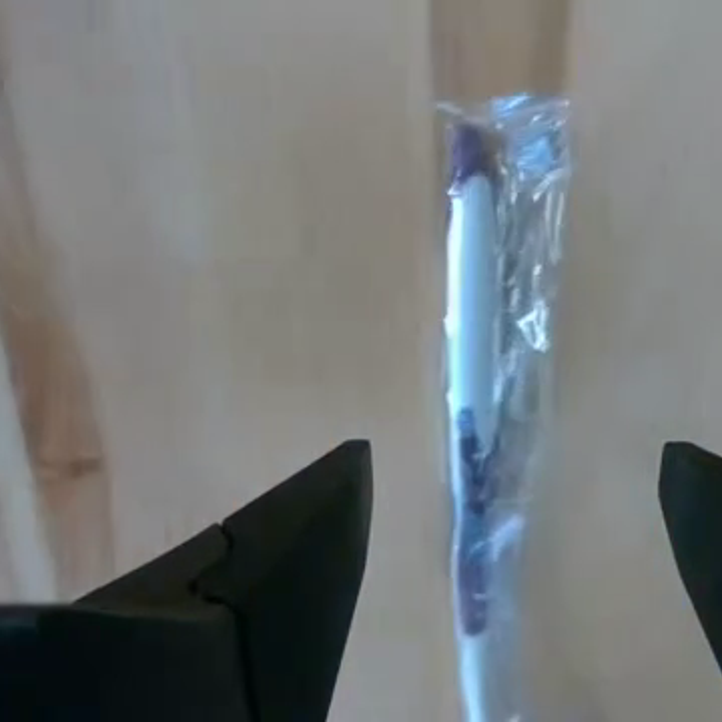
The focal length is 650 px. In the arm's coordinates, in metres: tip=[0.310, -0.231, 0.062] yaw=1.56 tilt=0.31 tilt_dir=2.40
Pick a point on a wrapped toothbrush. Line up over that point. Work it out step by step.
Wrapped toothbrush: at (484, 424)
Where the gripper would land: (461, 426)
Error right in the image: about 0.005 m
Error up in the image: about 0.000 m
Image right, in the arm's axes = (cos(yaw), sin(yaw)) = (cos(1.56), sin(1.56)) = (0.011, 1.000)
Image up, in the arm's axes = (-sin(yaw), cos(yaw)) = (-1.000, 0.011)
Move = error right * image right + error up * image up = 0.005 * (0.011, 1.000) + 0.000 * (-1.000, 0.011) = (0.000, 0.005) m
Goal = tip + move = (0.310, -0.231) + (0.000, 0.005) = (0.310, -0.226) m
Length of the move = sqrt(0.000^2 + 0.005^2) = 0.005 m
Lined up before moving (within 0.02 m)? 0.005 < 0.02, so yes
